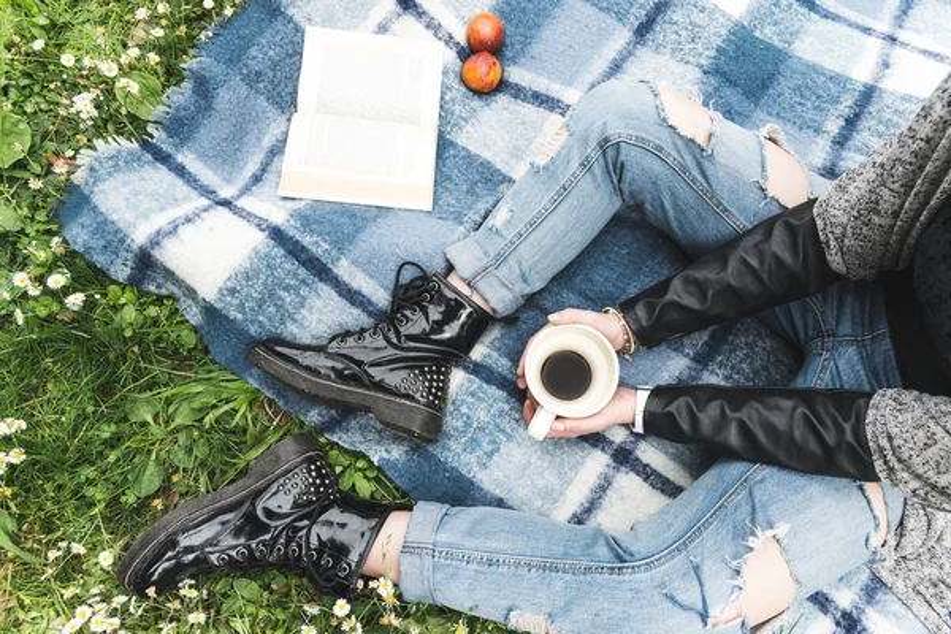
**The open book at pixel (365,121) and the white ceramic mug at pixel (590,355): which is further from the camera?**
open book

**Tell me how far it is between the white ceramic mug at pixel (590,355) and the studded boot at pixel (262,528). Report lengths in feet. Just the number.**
1.4

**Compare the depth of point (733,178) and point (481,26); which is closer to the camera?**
point (733,178)

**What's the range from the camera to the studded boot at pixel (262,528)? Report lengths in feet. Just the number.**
4.1

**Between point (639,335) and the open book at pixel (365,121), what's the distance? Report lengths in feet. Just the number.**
1.5

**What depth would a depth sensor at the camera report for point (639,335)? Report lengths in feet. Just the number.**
4.1

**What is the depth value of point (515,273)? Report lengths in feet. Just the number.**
4.2

